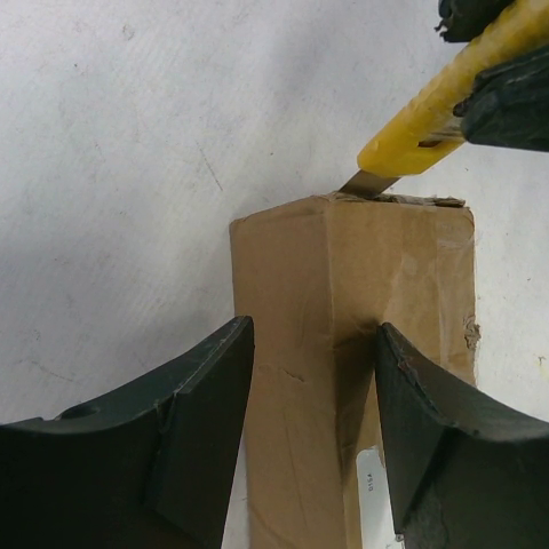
After a vertical flip (top swapped with bottom), which half of the image would the white printed label at (376,519) be in, left or right?

right

In photo terms, if a rope tied to the white printed label at (376,519) is pulled rightwards, does the white printed label at (376,519) move toward the centre or away from the centre?

away from the centre

